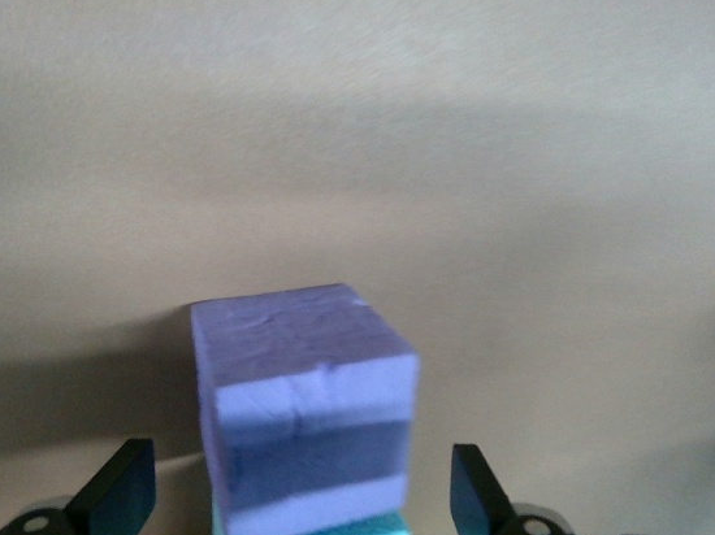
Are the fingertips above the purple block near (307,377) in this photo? no
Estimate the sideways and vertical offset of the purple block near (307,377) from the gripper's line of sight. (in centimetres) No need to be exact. 0 cm to the right, then 4 cm up
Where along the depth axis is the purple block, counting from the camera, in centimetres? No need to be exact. 13 cm
